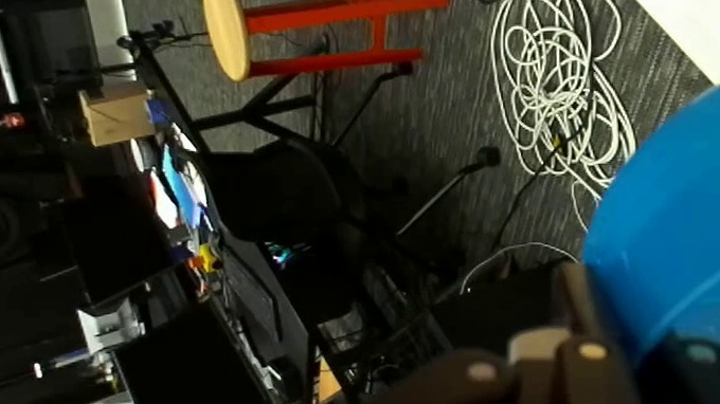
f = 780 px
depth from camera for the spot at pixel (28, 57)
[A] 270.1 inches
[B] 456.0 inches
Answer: A
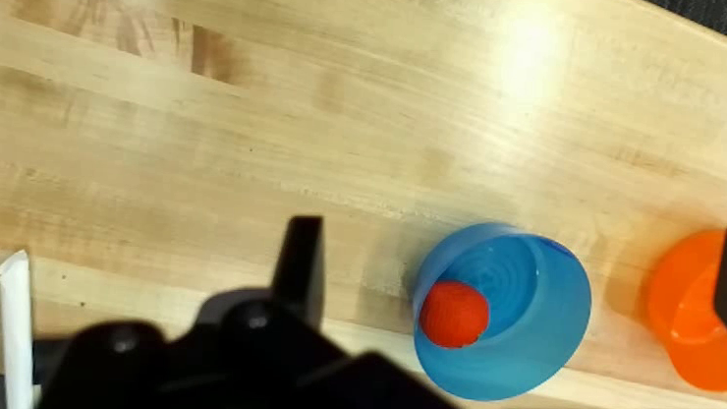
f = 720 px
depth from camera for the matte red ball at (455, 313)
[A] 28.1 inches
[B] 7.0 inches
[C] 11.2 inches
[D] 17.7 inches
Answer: D
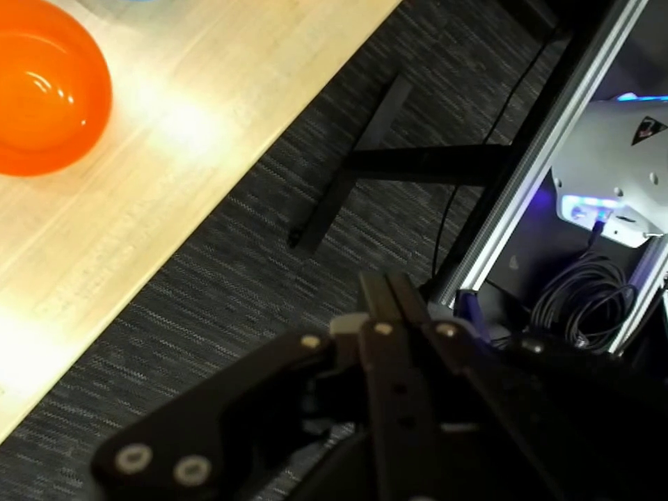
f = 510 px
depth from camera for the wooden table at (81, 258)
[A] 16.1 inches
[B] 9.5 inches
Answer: A
